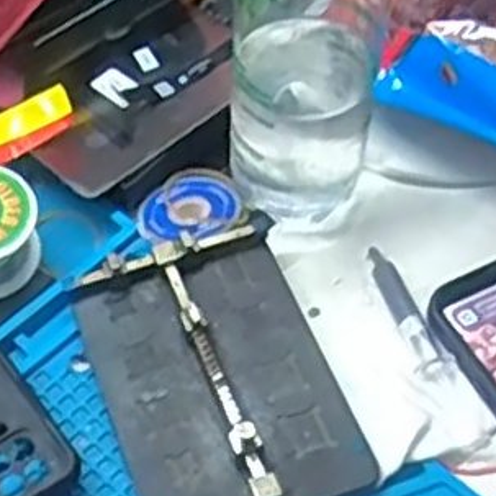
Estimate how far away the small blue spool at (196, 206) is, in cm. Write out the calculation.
Edge pixels: (136, 227), (236, 187)
Actual span ≈ 4.8 cm
Span in pixels = √((236 − 136)² + (227 − 187)²) = 108 px
Focal length ≈ 1020 px
Distance = focal length × actual span ÷ span in pixels = 1020 × 4.8 ÷ 108 = 45.3 cm
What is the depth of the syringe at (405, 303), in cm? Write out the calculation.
Edge pixels: (369, 248), (434, 366)
Actual span ≈ 5.6 cm
Span in pixels = √((434 − 369)² + (366 − 248)²) = 135 px
Distance = focal length × actual span ÷ span in pixels = 1020 × 5.6 ÷ 135 = 42.3 cm
